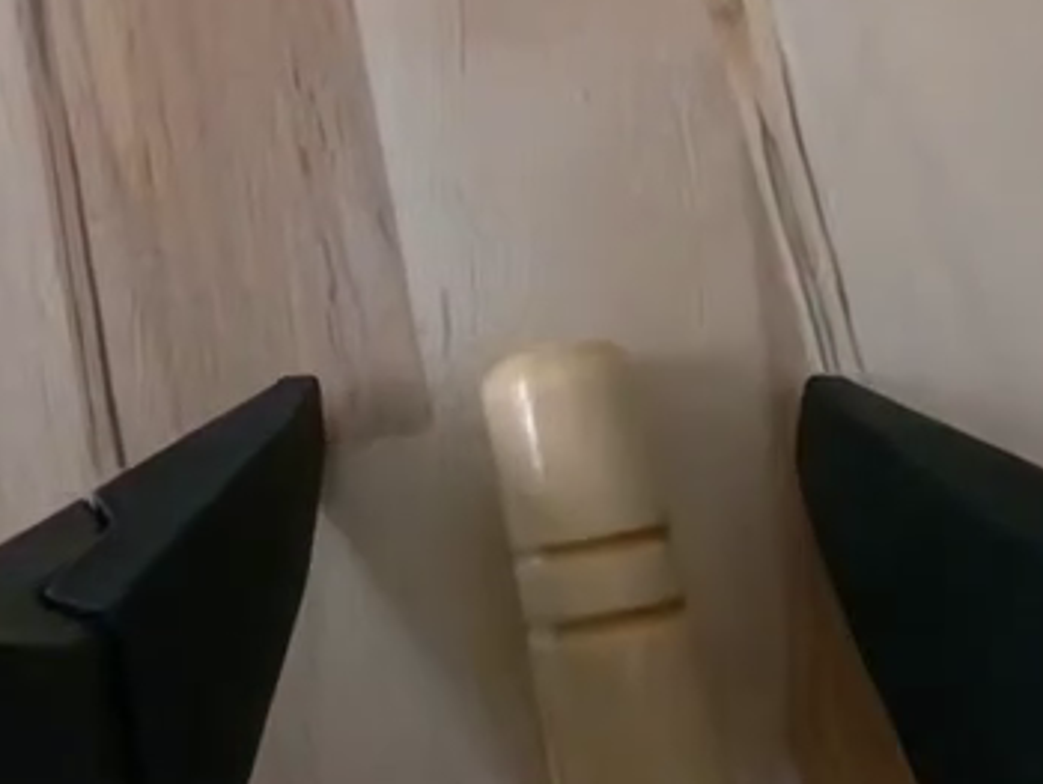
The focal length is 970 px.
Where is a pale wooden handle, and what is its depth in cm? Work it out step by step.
Pixel: (579, 579)
Opposite edges: (523, 595), (673, 566)
Apparent size = √((673 - 523)² + (595 - 566)²) = 153 px
Real size ≈ 1.5 cm
Depth = focal length × real size / apparent size = 970 × 1.5 / 153 = 9.5 cm
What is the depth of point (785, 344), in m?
0.107
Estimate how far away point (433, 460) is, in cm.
10.3
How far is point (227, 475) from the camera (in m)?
0.080
